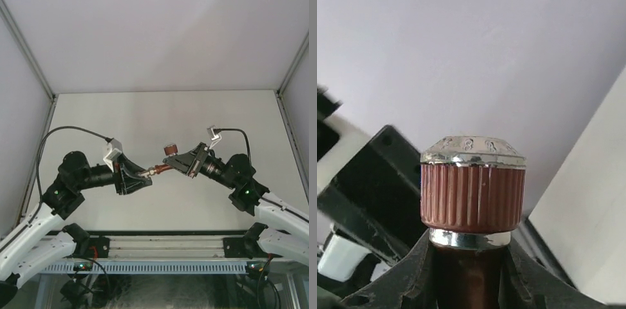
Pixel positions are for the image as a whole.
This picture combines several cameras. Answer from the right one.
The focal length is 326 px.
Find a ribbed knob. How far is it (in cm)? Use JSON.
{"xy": [473, 195], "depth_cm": 10.9}
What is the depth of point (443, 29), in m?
0.658
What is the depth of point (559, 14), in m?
0.680
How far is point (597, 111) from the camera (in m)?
0.696
